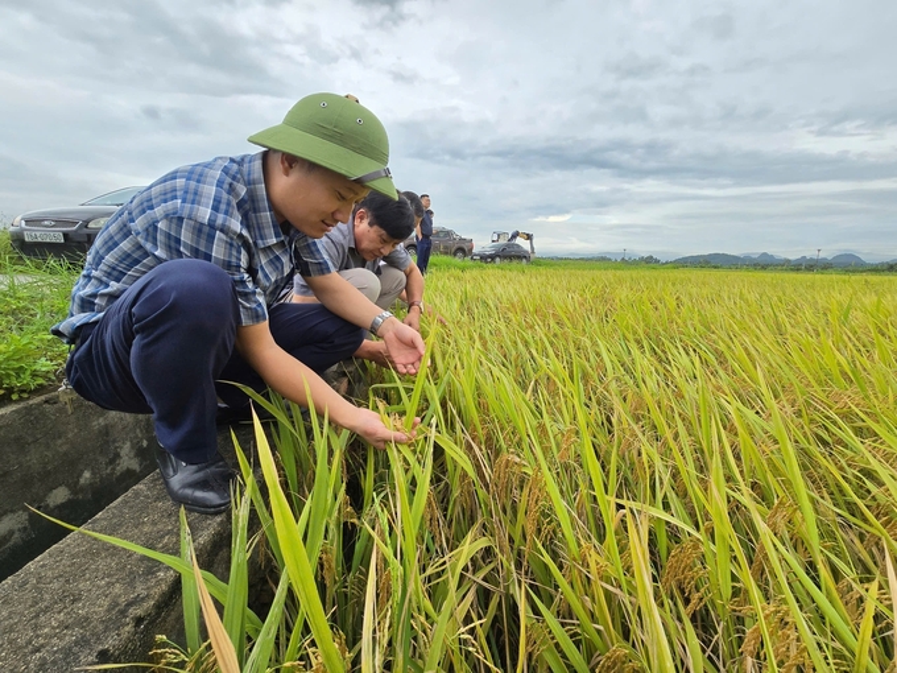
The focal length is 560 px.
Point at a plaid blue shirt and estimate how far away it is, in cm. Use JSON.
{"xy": [197, 231], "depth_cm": 125.7}
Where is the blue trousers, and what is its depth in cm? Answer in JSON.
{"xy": [190, 352], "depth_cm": 119.8}
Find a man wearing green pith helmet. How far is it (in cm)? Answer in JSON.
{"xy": [231, 292], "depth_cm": 123.6}
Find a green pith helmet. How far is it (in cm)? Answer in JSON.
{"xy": [335, 139], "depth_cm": 127.7}
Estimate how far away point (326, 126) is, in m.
1.272
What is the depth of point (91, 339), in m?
1.314
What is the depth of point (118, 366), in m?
1.291
